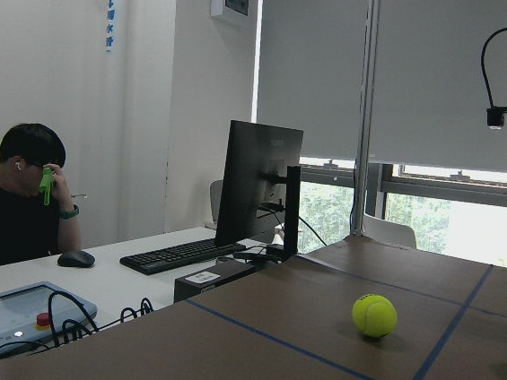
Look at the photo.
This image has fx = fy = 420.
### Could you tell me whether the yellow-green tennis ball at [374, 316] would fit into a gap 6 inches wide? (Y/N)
Y.

